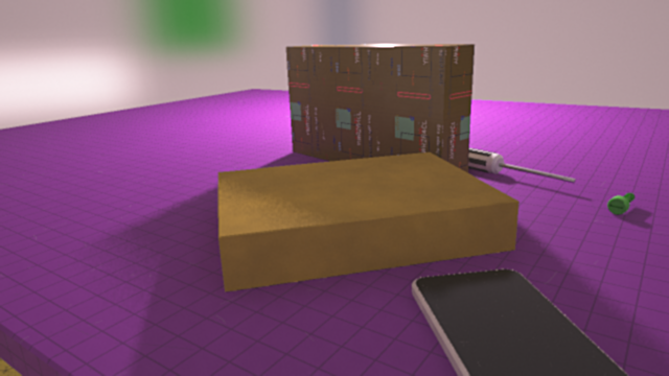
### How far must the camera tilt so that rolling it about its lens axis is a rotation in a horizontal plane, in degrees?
72 deg

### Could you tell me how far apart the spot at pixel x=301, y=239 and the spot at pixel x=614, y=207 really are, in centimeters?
28 cm

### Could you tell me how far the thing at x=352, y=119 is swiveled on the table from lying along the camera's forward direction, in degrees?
41 deg

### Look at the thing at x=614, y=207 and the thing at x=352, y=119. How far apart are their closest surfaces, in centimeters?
14 cm

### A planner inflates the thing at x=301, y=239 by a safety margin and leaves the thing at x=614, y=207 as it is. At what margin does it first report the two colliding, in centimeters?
12 cm

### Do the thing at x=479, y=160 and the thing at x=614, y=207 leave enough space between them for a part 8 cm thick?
no

